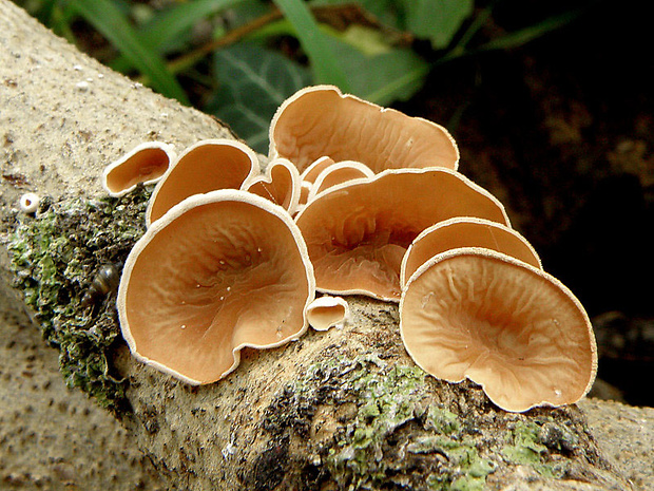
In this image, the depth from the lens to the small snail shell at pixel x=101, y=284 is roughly 116 mm.
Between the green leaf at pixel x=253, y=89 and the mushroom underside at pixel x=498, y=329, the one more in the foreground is the mushroom underside.
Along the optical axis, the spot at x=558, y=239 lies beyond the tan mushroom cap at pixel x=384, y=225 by 97 mm.
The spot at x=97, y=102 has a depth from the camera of 135 mm.
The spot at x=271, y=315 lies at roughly 110 mm from the camera.
